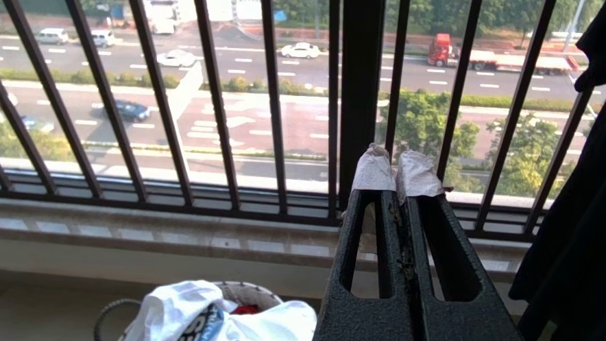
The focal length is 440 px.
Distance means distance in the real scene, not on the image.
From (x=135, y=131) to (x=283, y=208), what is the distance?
0.398m

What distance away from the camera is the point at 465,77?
34.19 inches

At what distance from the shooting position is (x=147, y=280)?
1.333 metres

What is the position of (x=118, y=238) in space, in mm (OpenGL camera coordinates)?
(-468, -175, -1208)

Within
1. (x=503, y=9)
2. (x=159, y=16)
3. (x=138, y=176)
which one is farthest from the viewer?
(x=138, y=176)

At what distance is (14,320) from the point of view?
1.347 m

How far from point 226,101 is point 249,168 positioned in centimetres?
20.4

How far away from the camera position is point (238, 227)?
1.210 metres

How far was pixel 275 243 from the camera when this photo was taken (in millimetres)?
1159

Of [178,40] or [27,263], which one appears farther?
[27,263]

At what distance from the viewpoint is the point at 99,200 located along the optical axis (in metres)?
1.242

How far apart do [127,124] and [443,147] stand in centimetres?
73.7

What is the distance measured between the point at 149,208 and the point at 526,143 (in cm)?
95.5

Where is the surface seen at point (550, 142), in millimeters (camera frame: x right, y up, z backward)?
(554, 64, -945)

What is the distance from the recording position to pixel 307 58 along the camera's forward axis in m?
0.924

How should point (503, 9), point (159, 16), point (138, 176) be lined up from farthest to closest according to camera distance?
point (138, 176), point (159, 16), point (503, 9)

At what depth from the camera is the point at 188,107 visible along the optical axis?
1.046m

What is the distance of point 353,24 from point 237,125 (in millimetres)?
370

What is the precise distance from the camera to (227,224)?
48.08 inches

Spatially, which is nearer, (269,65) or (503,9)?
(503,9)

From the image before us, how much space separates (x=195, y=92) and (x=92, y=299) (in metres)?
0.760

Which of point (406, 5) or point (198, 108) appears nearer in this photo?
point (406, 5)

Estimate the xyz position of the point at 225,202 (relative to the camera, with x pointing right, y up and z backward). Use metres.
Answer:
(-0.197, -0.084, -1.196)
